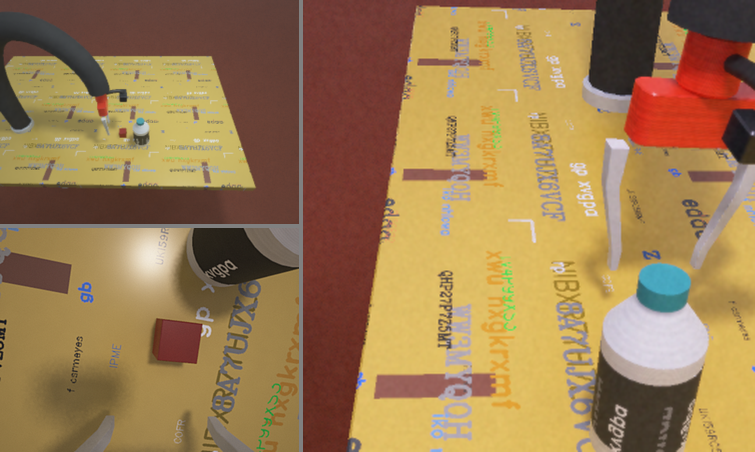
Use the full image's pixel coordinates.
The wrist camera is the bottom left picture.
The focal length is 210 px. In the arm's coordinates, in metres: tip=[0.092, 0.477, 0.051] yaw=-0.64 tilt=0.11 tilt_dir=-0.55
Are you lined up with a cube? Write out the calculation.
Cube: at (177, 340)
Spot straight below the gripper: (153, 399)
Offset right in the picture ≈ 0.011 m
Offset up in the picture ≈ 0.057 m
Picture right, in the arm's axes = (cos(yaw), sin(yaw)) = (cos(-0.64), sin(-0.64)) = (0.802, -0.597)
Picture up, in the arm's axes = (-sin(yaw), cos(yaw)) = (0.597, 0.802)
Move = offset right · picture right + offset up · picture up = 0.011 · (0.802, -0.597) + 0.057 · (0.597, 0.802) = (0.043, 0.039) m
New position = tip + move = (0.092, 0.477) + (0.043, 0.039) = (0.135, 0.516) m
Distance to move = √(0.043² + 0.039²) = 0.058 m
Lined up (within 0.02 m)? 0.058 ≥ 0.02, so no
